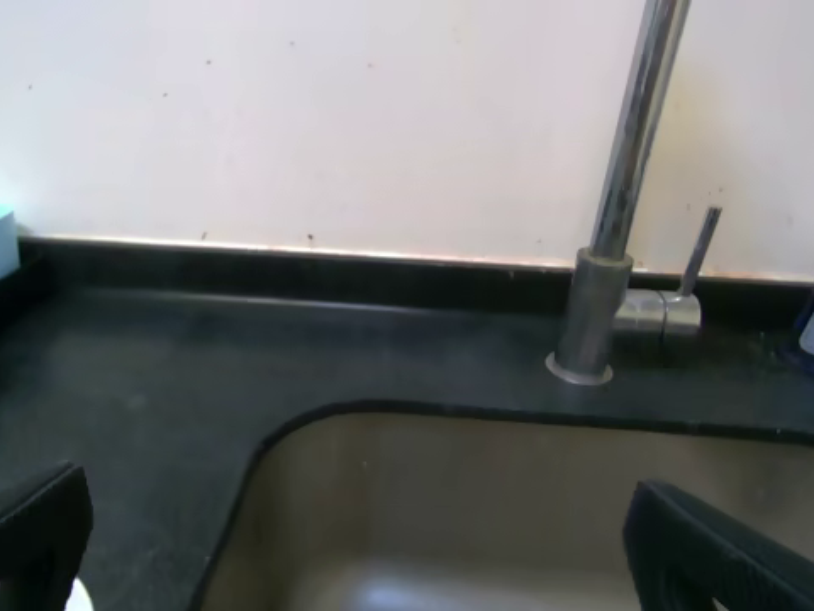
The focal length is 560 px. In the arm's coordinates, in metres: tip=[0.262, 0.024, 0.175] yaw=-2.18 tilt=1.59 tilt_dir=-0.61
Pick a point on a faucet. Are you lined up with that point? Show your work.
Faucet: at (609, 308)
Where the gripper would land, going straight down: below the picture
Offset right in the picture ≈ 0.164 m
Offset up in the picture ≈ 0.266 m
Picture right, in the arm's axes = (cos(yaw), sin(yaw)) = (cos(-2.18), sin(-2.18)) = (-0.572, -0.820)
Picture up, in the arm's axes = (-sin(yaw), cos(yaw)) = (0.820, -0.572)
Move = offset right · picture right + offset up · picture up = 0.164 · (-0.572, -0.820) + 0.266 · (0.820, -0.572) = (0.124, -0.287) m
Target = tip + move = (0.262, 0.024) + (0.124, -0.287) = (0.386, -0.263) m
Length of the move = √(0.124² + (-0.287)²) = 0.313 m
Lined up (within 0.02 m)? 0.313 ≥ 0.02, so no
